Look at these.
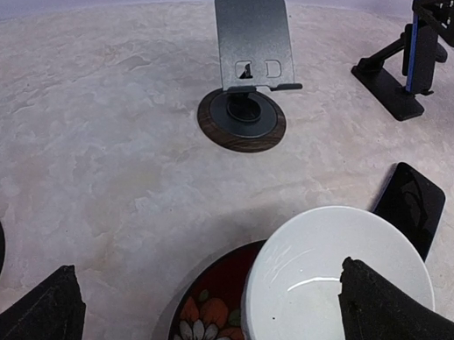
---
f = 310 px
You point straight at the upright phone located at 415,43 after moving 25.9 cm to the right and 4.7 cm up.
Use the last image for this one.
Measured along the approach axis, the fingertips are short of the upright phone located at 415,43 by 26.4 cm.
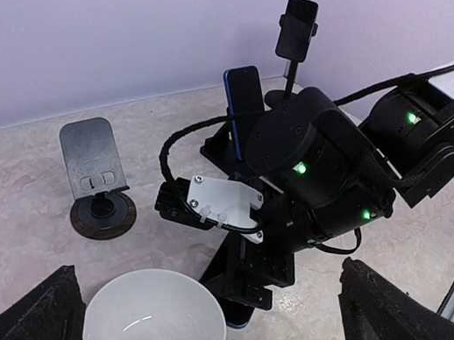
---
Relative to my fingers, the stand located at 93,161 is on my left.
